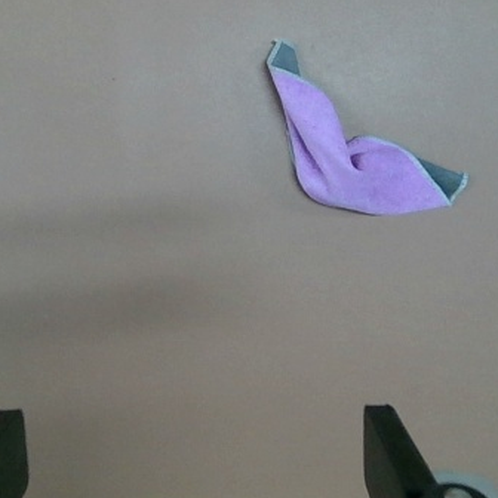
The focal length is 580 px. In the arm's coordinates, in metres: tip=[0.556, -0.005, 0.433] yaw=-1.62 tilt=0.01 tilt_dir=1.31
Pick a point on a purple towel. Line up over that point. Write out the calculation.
Purple towel: pixel (366, 174)
Going straight down, the gripper lands at: (225, 216)
Offset right in the picture ≈ 0.139 m
Offset up in the picture ≈ 0.045 m
Picture right, in the arm's axes = (cos(yaw), sin(yaw)) = (cos(-1.62), sin(-1.62)) = (-0.049, -0.999)
Picture up, in the arm's axes = (-sin(yaw), cos(yaw)) = (0.999, -0.049)
Move = offset right * picture right + offset up * picture up = 0.139 * (-0.049, -0.999) + 0.045 * (0.999, -0.049) = (0.038, -0.141) m
Target = tip + move = (0.556, -0.005) + (0.038, -0.141) = (0.594, -0.146) m
Length of the move = sqrt(0.038^2 + (-0.141)^2) = 0.146 m
Lined up to begin with (within 0.02 m)? 0.146 >= 0.02, so no
